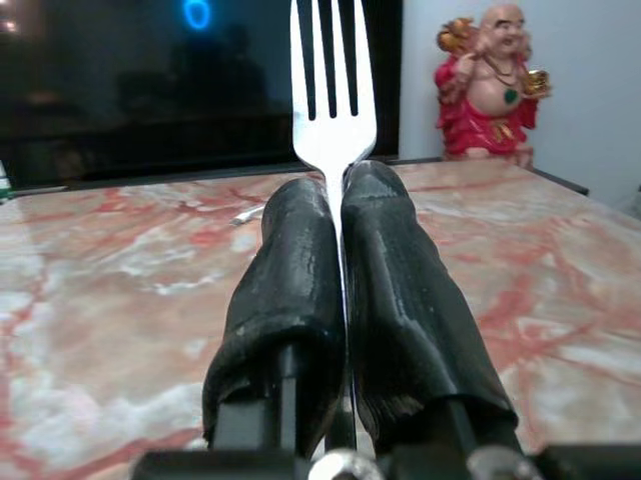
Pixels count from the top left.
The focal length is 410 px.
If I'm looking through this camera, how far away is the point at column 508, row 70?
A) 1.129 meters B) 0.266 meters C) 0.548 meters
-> A) 1.129 meters
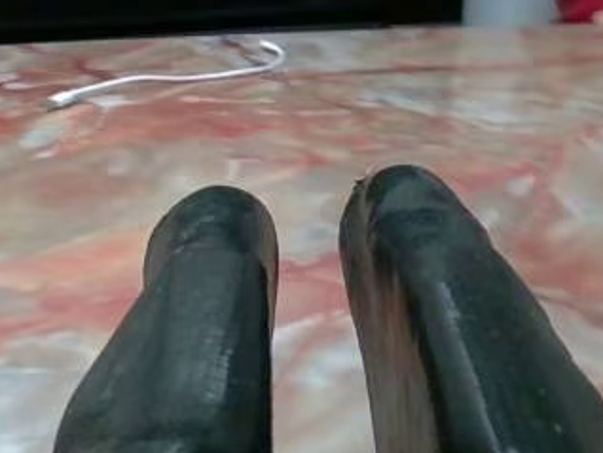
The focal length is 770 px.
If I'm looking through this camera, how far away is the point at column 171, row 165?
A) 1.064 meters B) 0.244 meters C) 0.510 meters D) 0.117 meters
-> C) 0.510 meters
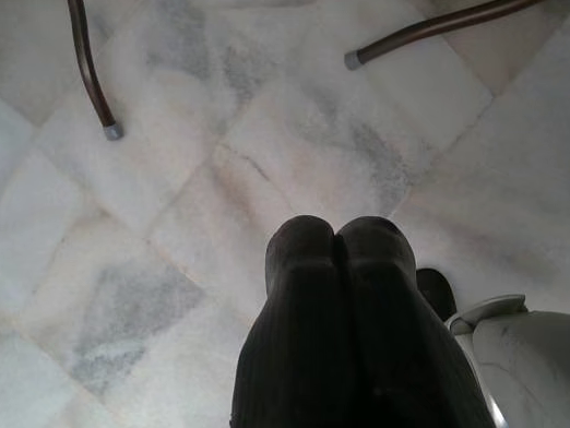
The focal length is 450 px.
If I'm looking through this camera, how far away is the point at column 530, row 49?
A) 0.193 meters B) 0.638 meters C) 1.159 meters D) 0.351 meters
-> B) 0.638 meters
